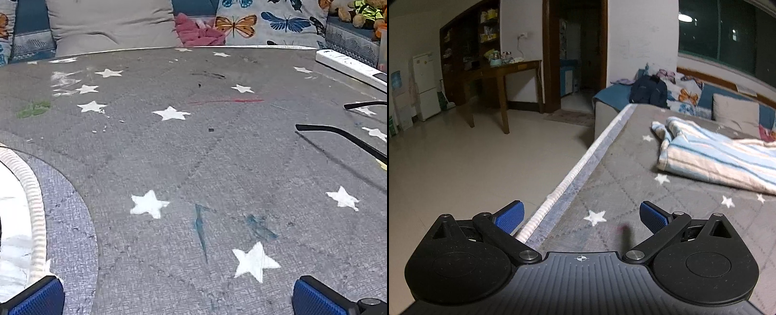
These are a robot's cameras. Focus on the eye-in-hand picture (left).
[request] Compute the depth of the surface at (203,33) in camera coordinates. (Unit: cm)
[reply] Close to 166.7 centimetres.
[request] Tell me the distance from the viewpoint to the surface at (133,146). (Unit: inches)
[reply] Looks like 10.0 inches.
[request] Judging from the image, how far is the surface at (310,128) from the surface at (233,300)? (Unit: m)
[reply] It comes to 0.168 metres.
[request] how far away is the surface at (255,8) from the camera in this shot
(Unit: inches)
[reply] About 67.2 inches from the camera.
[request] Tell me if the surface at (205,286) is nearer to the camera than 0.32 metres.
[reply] yes
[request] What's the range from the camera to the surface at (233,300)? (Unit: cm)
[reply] Depth: 14.9 centimetres.
